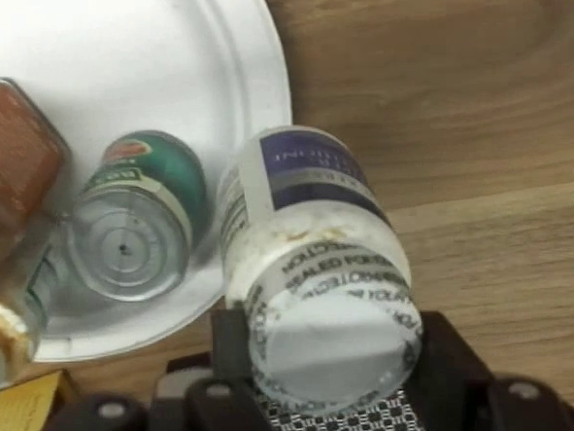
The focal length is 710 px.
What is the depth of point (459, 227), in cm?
30.9
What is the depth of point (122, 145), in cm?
28.1
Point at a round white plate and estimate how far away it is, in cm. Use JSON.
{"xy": [42, 12], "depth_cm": 27.1}
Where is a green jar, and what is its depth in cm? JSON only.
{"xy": [139, 217], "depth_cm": 24.2}
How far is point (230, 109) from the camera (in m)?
0.277
